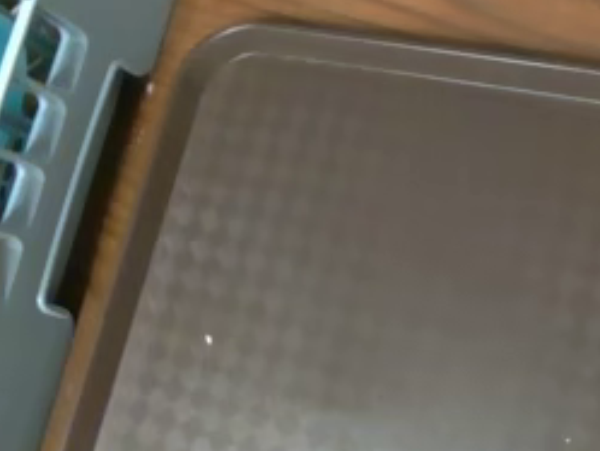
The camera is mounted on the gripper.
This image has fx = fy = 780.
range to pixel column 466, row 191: 40.6 cm
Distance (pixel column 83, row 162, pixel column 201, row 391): 14.9 cm
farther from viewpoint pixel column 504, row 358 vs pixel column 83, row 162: pixel column 83, row 162
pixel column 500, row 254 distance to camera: 39.2 cm
